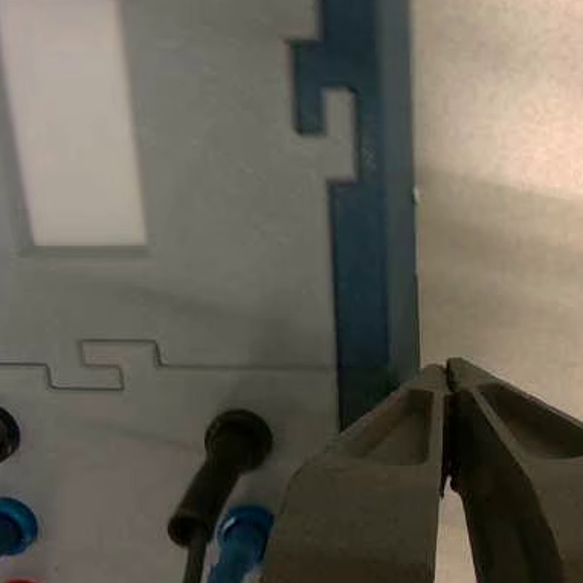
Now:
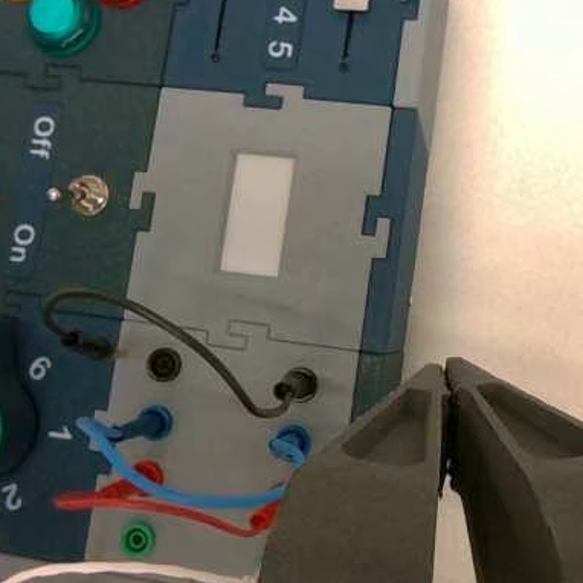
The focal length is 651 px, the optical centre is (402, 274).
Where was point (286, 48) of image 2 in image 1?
out of view
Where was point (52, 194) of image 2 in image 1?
out of view
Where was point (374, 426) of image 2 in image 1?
on the gripper
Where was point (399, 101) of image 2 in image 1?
out of view
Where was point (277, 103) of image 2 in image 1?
out of view
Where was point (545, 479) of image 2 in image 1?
on the gripper
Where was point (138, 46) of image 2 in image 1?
out of view
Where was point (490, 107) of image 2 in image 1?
out of view
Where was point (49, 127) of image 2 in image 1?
out of view
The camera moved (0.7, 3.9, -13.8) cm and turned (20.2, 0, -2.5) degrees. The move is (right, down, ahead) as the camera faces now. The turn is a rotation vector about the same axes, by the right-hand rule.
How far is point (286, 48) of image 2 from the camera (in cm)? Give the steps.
In image 1: out of view, so can't triangulate
Depth ≈ 26.4 cm
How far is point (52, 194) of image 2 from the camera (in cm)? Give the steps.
In image 1: out of view, so can't triangulate
Depth ≈ 26.6 cm
